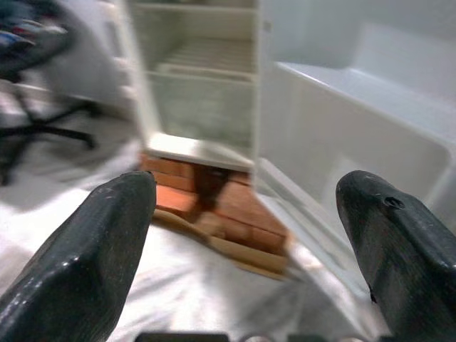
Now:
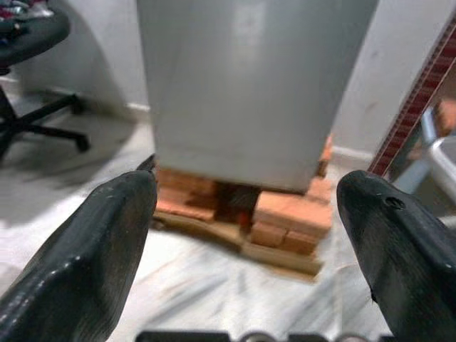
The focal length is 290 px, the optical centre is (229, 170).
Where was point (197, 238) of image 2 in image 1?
[173, 230]
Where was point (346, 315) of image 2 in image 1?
[305, 313]
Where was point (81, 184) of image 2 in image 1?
[82, 179]
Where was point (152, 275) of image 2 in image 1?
hidden
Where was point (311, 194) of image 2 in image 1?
hidden
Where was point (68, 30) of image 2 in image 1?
[74, 42]
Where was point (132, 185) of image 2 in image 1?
on the gripper
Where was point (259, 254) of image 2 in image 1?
[226, 248]
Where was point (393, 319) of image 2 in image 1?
on the gripper
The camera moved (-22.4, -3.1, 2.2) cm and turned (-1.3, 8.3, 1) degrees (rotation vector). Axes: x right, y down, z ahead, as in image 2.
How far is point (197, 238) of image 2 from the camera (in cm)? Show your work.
Same point in image 1: (173, 230)
Lens distortion: small
Corrected for the turn = (173, 230) rotated by (1.3, -8.3, -1) degrees = (129, 227)
Shift in x = 129 - 197 = -68 px
Pixels from centre = 129 - 229 = -100 px
Depth = (focal length × move right - pixels from centre × move ahead) / shift = (290 × (-22.4) - (-100) × 2.2) / (-68) = (-6496 - (-220)) / (-68) = -6276 / (-68) = 92.3 cm
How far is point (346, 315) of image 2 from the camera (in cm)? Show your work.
Same point in image 1: (305, 313)
Lens distortion: small
Corrected for the turn = (305, 313) rotated by (1.3, -8.3, -1) degrees = (263, 300)
Shift in x = 263 - 346 = -83 px
Pixels from centre = 263 - 229 = 34 px
Depth = (focal length × move right - pixels from centre × move ahead) / shift = (290 × (-22.4) - 34 × 2.2) / (-83) = (-6496 - 74.8) / (-83) = -6570.8 / (-83) = 79.2 cm
